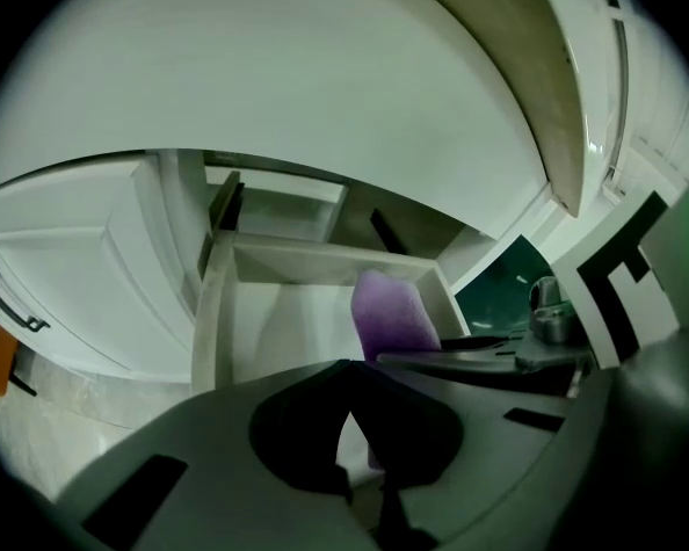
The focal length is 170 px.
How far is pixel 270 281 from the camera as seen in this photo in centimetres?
16.8

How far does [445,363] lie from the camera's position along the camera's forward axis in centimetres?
7.4

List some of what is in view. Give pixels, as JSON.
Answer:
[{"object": "handle", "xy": [0, 302]}]

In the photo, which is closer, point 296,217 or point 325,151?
point 325,151

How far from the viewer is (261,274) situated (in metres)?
0.156

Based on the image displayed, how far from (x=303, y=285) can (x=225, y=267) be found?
8.7 centimetres

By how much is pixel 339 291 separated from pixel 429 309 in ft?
0.405

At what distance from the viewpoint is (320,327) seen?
0.557 ft

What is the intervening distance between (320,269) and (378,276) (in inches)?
2.21

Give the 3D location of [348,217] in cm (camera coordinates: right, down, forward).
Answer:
(1.1, -16.6, 48.6)

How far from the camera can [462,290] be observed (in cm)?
75.1

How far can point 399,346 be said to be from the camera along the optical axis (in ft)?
0.399

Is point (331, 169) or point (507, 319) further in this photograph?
point (507, 319)

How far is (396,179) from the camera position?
3.18 inches

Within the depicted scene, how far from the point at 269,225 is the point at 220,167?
0.778 ft

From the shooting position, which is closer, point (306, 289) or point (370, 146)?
point (370, 146)

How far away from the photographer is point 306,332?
0.532 ft

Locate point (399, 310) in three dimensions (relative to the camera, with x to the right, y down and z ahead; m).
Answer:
(0.043, 0.027, 0.133)
